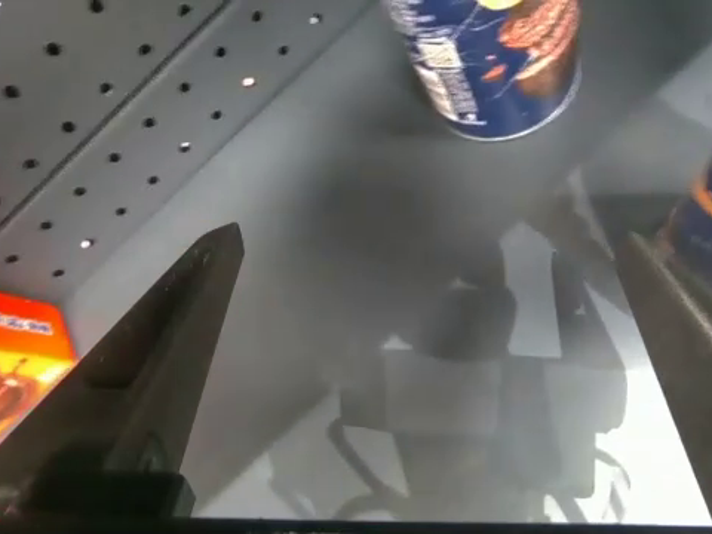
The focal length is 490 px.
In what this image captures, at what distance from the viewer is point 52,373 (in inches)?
10.22

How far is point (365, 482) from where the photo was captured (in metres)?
0.194

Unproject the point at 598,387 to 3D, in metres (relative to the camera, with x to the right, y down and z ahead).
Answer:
(0.089, 0.044, 0.170)

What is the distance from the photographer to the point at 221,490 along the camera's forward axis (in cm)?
21.8

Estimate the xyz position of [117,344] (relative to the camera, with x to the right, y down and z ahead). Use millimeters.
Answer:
(-42, 14, 88)

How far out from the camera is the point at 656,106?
19.2cm

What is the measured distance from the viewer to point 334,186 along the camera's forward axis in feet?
0.793

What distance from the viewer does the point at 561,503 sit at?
16.5cm

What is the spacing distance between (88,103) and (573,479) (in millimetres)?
253

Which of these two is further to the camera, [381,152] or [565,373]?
[381,152]

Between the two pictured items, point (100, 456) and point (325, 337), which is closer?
point (100, 456)

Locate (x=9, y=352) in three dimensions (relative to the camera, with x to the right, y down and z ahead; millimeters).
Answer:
(-161, 40, 235)

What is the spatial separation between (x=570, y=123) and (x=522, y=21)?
6.4 cm

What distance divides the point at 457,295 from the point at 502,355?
31mm

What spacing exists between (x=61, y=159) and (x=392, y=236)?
15.7 cm

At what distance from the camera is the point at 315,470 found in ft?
0.669

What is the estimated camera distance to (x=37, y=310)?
26.9cm

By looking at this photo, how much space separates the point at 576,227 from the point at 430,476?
11.5 cm

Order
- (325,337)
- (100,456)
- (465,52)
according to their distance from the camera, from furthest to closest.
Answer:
(325,337)
(465,52)
(100,456)

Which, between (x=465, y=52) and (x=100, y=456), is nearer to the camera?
(x=100, y=456)

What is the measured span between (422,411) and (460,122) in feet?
0.406

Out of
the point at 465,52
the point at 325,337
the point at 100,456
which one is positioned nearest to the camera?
the point at 100,456

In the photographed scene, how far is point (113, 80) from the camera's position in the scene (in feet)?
0.729
